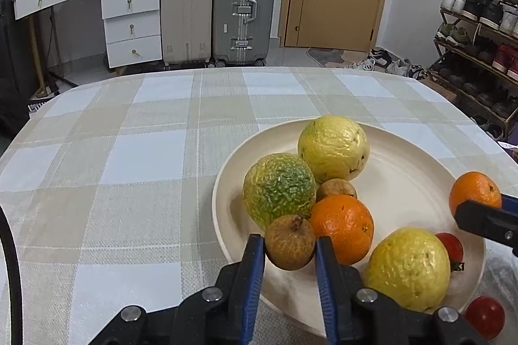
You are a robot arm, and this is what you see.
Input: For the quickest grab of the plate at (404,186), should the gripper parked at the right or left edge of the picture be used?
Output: right
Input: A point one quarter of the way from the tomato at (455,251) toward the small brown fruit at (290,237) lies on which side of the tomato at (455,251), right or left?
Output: left
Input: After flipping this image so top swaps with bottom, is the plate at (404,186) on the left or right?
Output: right
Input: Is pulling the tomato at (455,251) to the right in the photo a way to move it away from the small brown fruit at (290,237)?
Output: yes
